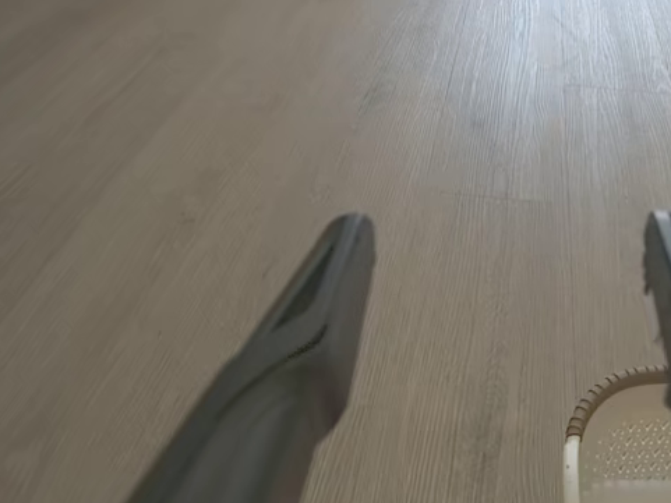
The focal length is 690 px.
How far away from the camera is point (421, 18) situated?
4.081ft

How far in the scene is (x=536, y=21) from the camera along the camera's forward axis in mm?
1215

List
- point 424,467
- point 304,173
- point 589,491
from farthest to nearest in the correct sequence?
point 304,173
point 424,467
point 589,491

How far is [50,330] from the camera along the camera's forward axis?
767 mm

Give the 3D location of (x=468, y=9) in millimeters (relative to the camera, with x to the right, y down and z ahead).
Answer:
(243, -468, 1265)

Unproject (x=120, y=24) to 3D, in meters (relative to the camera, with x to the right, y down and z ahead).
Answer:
(-0.369, -0.400, 1.281)

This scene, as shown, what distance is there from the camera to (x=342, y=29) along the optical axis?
1220 millimetres

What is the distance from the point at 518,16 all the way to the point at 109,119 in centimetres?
72.1

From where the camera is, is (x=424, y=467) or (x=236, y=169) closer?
(x=424, y=467)

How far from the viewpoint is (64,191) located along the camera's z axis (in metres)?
0.93

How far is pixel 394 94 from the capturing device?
104.9 centimetres

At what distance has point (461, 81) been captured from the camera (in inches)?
41.84

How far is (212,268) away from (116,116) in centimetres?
36.8

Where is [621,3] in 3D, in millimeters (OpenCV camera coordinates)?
(567, -504, 1260)

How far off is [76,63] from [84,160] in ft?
0.93

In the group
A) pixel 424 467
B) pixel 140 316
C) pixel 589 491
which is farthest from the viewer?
pixel 140 316

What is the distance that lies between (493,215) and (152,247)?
15.14 inches

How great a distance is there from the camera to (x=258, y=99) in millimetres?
1060

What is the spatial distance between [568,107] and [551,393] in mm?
520

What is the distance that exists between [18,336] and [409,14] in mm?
837

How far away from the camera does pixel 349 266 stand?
105 mm

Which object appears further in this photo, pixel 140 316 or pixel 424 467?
pixel 140 316
